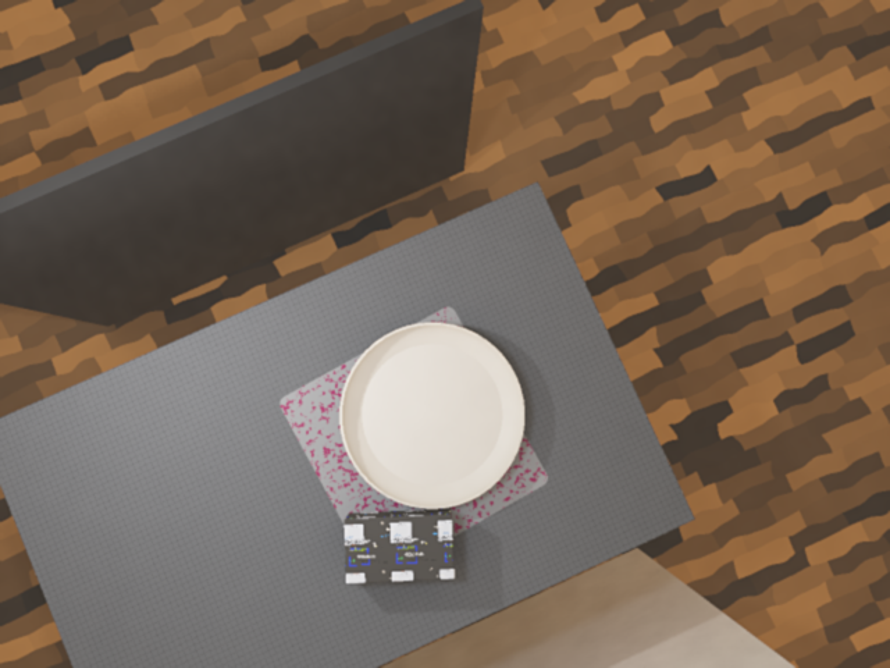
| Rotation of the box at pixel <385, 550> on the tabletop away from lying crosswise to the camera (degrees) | 2° |
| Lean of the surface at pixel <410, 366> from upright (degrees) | 90° |
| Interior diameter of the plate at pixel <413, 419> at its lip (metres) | 0.269 m |
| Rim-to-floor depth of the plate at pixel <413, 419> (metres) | 0.030 m |
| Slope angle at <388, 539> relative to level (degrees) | 0° |
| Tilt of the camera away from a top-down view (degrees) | 5° |
